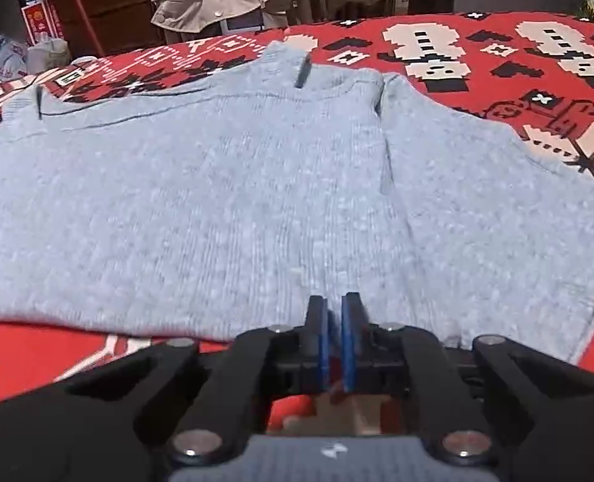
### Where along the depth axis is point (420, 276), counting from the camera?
17.8 cm

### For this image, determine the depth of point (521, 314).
15.8 cm

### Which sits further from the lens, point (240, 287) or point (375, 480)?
Point (240, 287)

